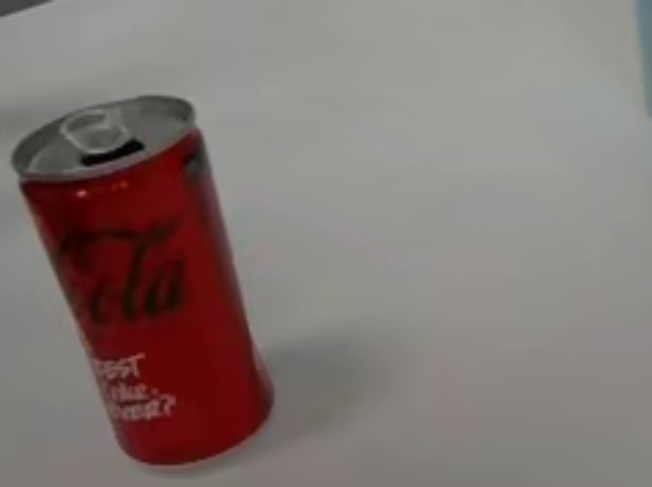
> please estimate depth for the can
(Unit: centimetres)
Around 29.4 cm.
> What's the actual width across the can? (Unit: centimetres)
I'd estimate 4.7 cm.
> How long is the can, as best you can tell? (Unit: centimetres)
Roughly 11.0 cm at its longest.
